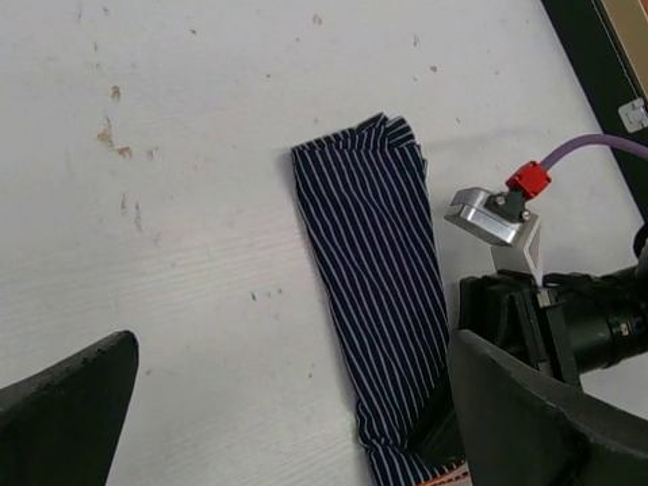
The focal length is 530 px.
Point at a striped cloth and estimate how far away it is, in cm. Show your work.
Position in the image: (360, 176)
Endpoints: (347, 130), (439, 481)
Apparent span = sqrt((439 - 347)**2 + (481 - 130)**2) = 363 px
Real span ~ 25.4 cm
Depth = focal length * real span / apparent span = 530 * 25.4 / 363 = 37.1 cm
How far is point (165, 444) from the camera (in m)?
0.301
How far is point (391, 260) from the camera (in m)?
0.378
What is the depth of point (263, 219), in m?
0.351
